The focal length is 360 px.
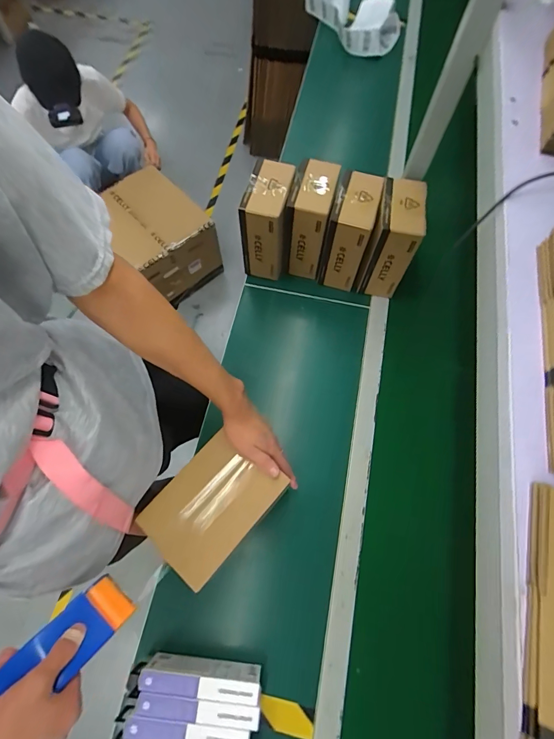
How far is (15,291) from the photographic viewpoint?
1.034ft

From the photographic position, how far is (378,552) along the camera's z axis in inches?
25.57

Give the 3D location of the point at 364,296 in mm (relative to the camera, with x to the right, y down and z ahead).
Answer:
(207, -172, 857)

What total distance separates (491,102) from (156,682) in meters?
0.998

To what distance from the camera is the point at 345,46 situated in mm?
1343

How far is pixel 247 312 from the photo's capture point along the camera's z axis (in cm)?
90.9

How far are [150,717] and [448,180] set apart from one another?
40.20 inches

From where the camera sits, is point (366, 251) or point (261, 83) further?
point (261, 83)

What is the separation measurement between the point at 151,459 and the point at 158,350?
17.4cm

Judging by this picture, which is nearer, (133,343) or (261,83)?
(133,343)

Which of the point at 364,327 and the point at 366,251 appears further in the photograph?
the point at 364,327

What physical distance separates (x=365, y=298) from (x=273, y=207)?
0.300 meters

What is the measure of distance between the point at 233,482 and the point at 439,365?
14.56 inches

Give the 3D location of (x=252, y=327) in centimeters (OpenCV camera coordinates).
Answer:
(-6.1, -10.7, 91.8)

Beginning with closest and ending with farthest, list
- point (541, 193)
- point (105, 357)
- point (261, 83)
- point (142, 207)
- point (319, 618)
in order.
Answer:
point (541, 193) < point (105, 357) < point (319, 618) < point (142, 207) < point (261, 83)

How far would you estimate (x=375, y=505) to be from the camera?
668 mm

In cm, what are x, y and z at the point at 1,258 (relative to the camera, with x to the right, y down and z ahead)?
(-21.7, -8.8, 28.5)

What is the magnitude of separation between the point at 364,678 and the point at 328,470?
41.9cm

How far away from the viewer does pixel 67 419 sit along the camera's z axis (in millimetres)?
407

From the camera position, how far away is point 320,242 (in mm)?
756

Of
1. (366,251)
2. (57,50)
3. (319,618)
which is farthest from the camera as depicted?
(57,50)

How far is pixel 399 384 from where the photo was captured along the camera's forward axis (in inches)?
26.16

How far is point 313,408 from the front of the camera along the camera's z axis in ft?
3.026
